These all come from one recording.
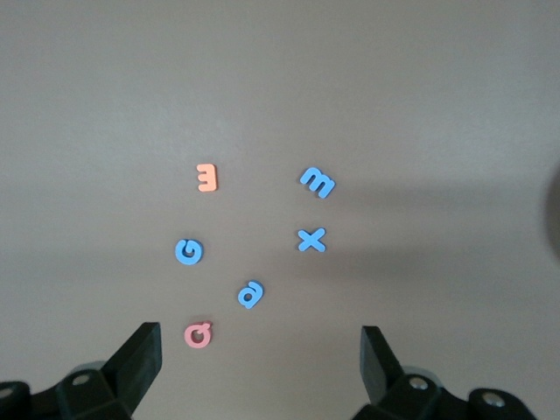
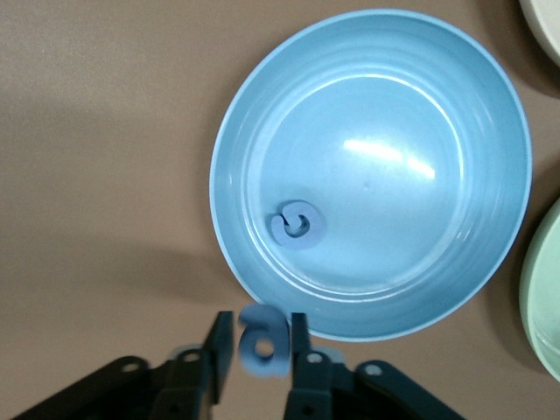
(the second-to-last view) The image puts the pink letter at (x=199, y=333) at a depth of 43.2 centimeters.
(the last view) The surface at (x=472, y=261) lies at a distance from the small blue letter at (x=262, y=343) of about 16.1 centimeters.
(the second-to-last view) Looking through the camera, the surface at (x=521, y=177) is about 40.6 centimeters away.
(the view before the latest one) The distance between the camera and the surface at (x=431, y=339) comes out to 43.4 centimeters.
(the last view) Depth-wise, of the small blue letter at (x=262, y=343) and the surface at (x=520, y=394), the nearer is the small blue letter at (x=262, y=343).
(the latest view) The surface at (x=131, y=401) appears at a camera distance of 10.5 centimeters.
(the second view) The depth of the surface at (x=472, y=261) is 22.9 centimeters.
